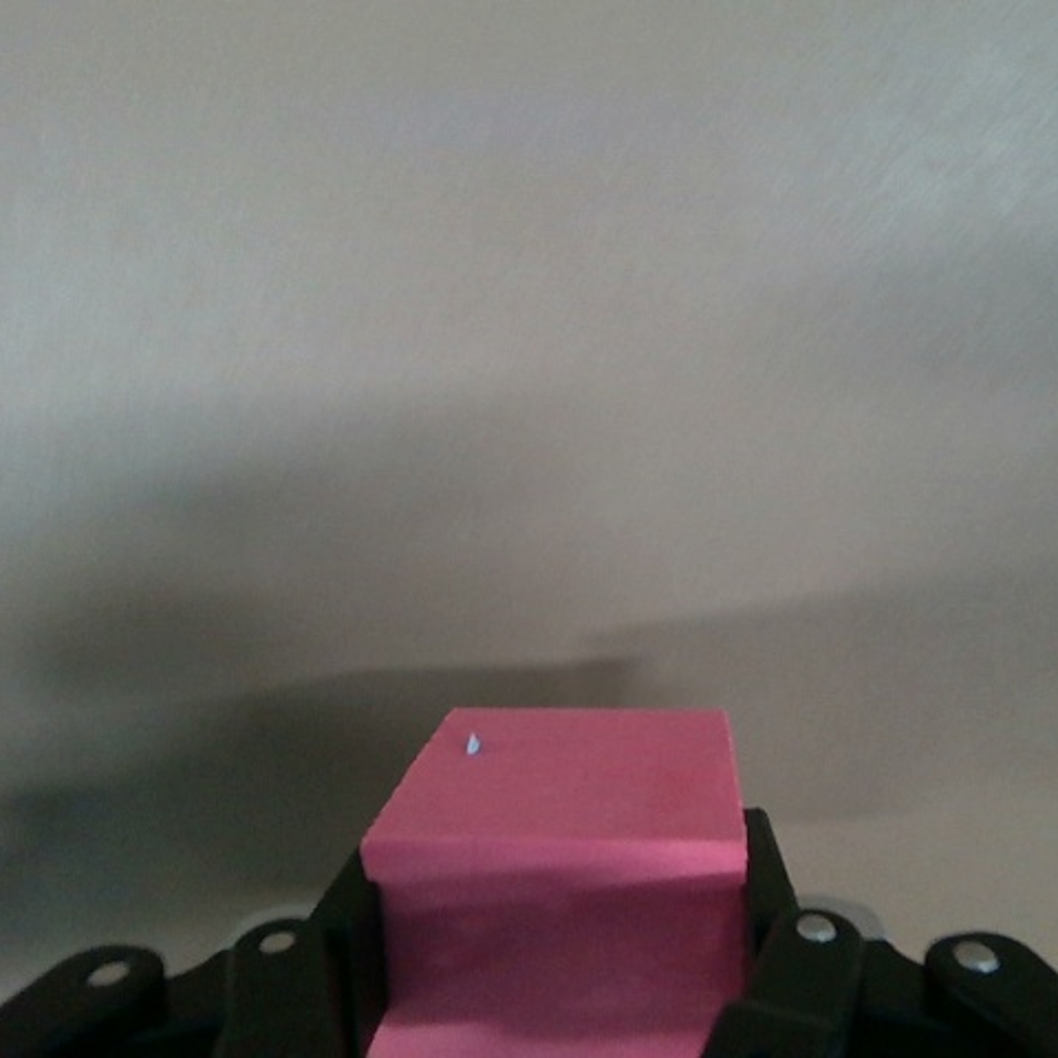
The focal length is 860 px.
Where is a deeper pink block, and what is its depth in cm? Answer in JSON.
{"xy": [558, 869], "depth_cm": 12.6}
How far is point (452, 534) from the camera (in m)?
0.228
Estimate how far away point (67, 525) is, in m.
0.226
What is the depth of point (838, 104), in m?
0.201
